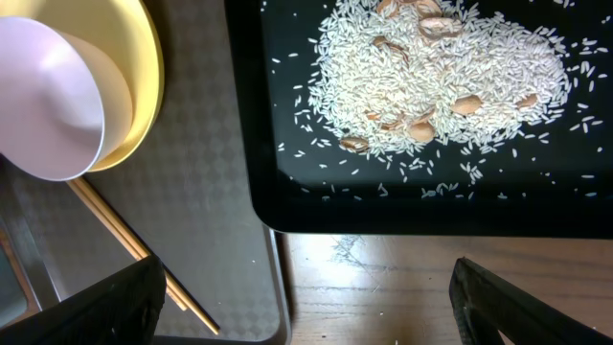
| side shift to align with the white bowl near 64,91 | Left by 211 mm. |
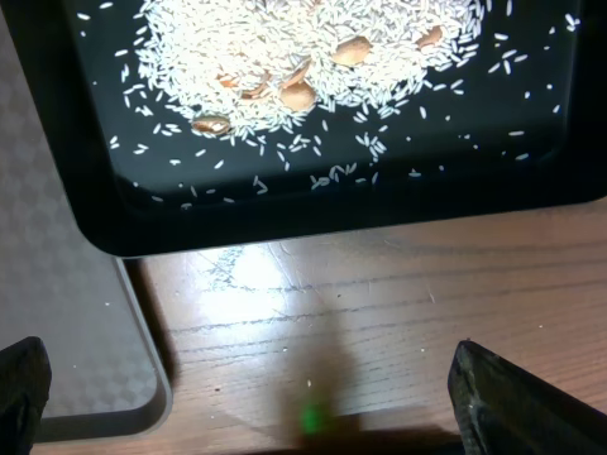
| side shift to align with the black tray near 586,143 | Right by 171 mm. |
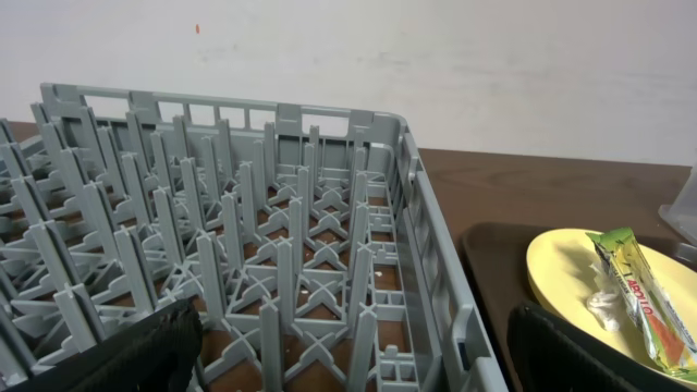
| side shift to align with the long green-and-orange snack wrapper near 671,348 | Right by 247 mm. |
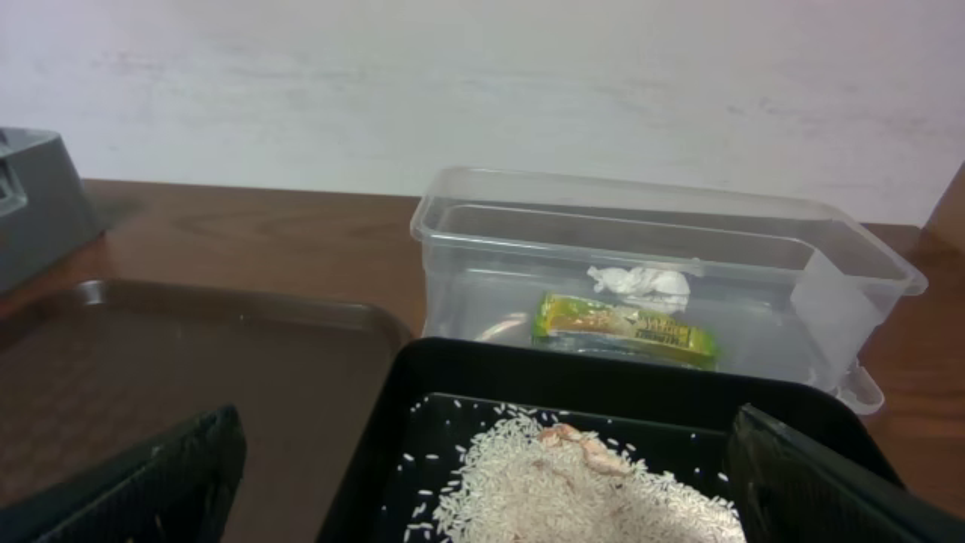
| side shift to align with the black tray near 652,406 | Right by 109 mm. |
